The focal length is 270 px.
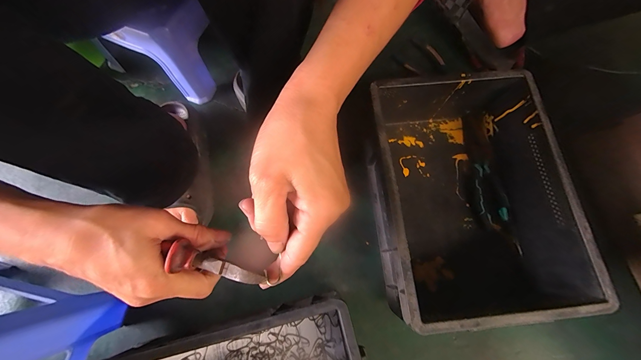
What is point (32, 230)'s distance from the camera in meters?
0.173

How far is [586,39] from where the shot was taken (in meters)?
0.500

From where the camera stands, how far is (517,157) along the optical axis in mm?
442

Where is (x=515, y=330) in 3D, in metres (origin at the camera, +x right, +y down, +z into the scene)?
(0.306, 0.236, 0.422)

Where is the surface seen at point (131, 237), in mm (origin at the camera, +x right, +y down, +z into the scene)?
(-130, 39, 185)

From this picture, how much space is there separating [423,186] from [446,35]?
0.320 meters

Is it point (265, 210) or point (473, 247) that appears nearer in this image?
point (265, 210)

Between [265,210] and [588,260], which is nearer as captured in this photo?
[265,210]

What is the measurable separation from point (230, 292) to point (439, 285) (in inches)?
13.22

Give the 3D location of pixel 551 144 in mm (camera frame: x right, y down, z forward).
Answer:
(321, -50, 375)

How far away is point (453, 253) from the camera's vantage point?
0.443m

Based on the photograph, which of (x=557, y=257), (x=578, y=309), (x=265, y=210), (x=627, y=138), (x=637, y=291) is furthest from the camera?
(x=627, y=138)

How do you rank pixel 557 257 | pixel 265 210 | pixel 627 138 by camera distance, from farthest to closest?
pixel 627 138 > pixel 557 257 > pixel 265 210

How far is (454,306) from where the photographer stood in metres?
0.410

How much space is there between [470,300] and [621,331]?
260mm

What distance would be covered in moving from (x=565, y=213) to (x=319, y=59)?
1.312 ft

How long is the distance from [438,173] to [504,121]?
0.432 ft

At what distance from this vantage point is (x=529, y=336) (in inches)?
16.61

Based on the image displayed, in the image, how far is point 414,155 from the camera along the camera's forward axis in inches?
19.15

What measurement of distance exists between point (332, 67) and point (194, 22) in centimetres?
38.4

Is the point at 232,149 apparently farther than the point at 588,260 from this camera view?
Yes

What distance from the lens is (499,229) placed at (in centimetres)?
45.2

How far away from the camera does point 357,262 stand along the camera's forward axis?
0.453 meters
